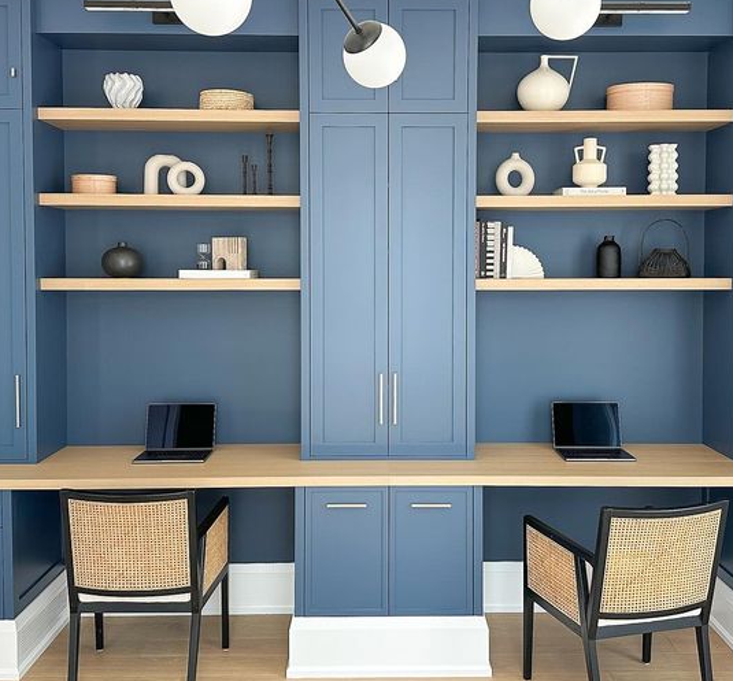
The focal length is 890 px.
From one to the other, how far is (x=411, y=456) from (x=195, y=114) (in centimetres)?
168

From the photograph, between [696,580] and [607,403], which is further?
[607,403]

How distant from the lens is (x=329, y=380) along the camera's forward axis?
3.70 meters

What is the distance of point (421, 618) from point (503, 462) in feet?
2.32

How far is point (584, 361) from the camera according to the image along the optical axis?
13.5ft

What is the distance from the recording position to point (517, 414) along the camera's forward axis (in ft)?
13.6

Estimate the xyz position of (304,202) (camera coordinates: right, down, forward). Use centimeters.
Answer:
(-25, -57, 363)

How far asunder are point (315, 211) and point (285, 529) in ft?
5.02

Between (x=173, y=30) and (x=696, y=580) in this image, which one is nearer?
(x=696, y=580)

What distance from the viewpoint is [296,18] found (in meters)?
3.65

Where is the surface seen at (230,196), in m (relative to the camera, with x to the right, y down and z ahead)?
(-0.57, -0.60, 3.71)

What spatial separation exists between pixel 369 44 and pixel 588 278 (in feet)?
7.60

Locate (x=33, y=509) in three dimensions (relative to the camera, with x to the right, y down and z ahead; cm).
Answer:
(-139, 70, 377)

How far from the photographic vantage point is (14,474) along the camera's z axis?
3543mm

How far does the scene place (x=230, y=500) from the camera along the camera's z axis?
13.8ft

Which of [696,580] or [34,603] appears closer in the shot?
[696,580]

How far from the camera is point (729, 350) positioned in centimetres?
378

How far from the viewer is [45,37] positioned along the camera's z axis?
12.3ft

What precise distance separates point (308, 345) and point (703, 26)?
212 cm

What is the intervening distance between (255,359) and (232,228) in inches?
24.3

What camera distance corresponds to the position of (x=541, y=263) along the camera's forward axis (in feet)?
13.4
